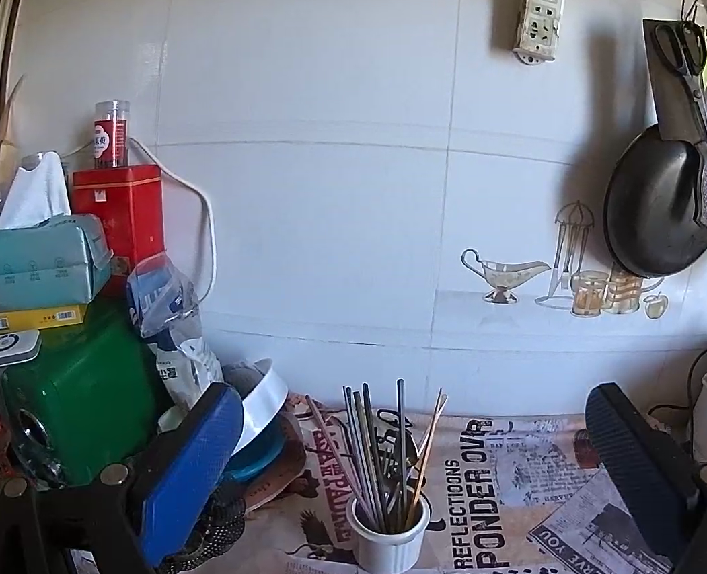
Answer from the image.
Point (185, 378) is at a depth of 48.0 centimeters.
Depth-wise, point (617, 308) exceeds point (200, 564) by 15.5 centimeters.
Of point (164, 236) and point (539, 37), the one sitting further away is point (164, 236).
